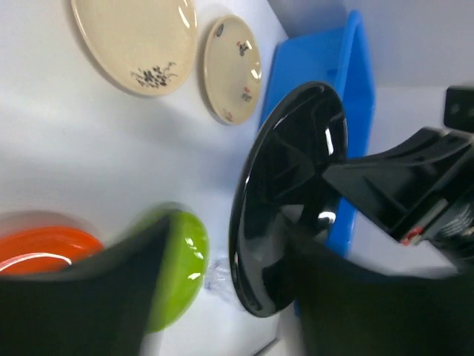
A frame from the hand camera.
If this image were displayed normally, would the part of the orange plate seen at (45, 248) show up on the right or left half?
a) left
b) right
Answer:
a
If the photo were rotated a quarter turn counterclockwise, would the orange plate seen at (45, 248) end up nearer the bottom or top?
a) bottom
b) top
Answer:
a
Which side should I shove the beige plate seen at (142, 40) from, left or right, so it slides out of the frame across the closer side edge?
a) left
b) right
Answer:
b
